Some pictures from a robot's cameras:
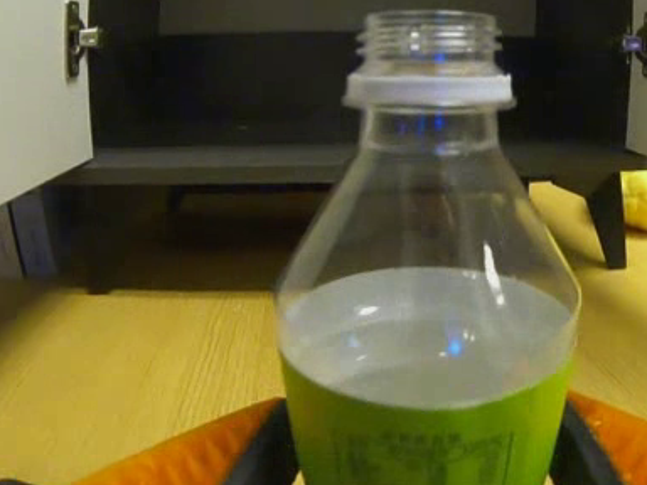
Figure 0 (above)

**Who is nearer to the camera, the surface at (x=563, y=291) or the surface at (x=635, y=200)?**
surface at (x=563, y=291)

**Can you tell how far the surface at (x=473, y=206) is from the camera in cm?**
9.5

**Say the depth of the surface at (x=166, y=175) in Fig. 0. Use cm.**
37.7

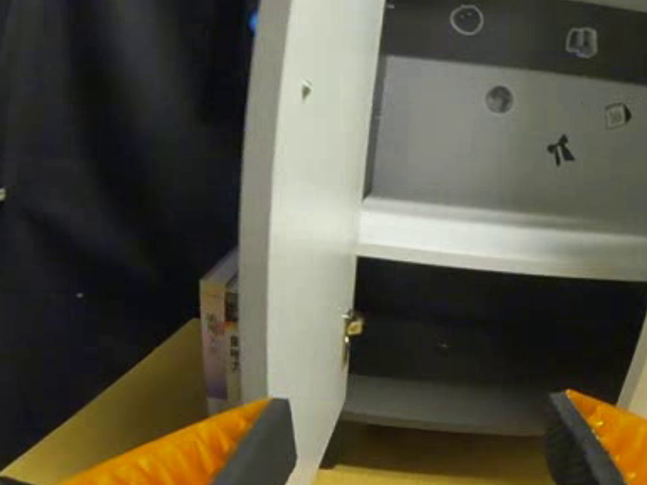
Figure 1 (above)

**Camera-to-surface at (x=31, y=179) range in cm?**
89.1

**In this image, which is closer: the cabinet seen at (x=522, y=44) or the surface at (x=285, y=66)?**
surface at (x=285, y=66)

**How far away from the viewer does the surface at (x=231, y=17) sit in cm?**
85.2

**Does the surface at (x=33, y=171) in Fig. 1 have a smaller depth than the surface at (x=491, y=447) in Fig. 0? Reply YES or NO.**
NO

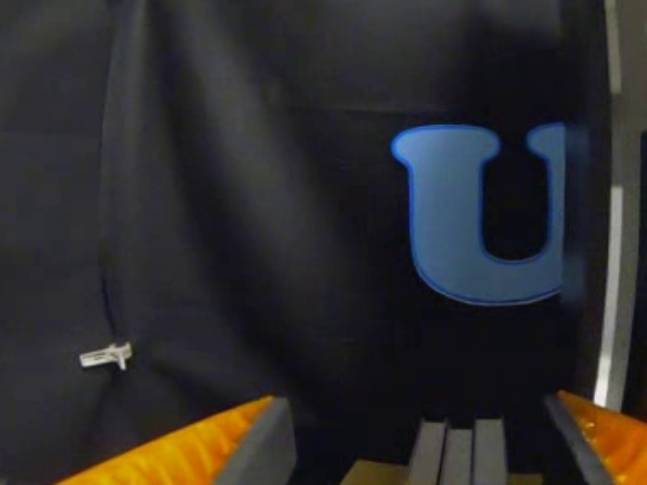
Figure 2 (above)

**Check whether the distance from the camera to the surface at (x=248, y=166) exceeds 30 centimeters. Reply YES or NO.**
YES

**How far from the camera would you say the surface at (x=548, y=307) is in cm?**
74.6

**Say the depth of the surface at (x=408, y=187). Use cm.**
78.0

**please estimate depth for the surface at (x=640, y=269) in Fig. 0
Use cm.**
43.8

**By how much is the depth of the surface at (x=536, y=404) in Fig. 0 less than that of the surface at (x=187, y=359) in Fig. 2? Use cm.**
77.6

